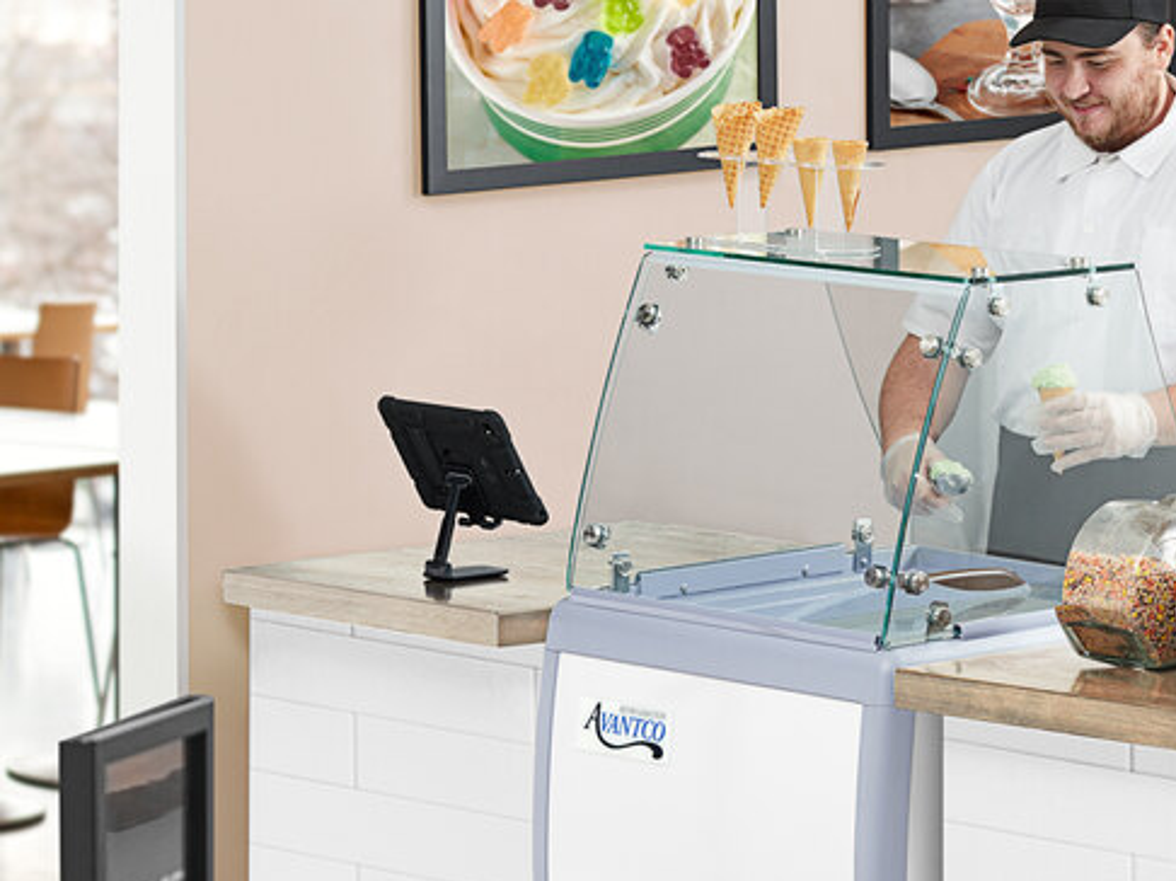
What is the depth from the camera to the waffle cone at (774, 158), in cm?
611.6
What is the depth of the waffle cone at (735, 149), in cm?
613.3
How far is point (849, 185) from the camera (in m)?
5.941
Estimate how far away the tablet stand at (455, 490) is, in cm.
616.3
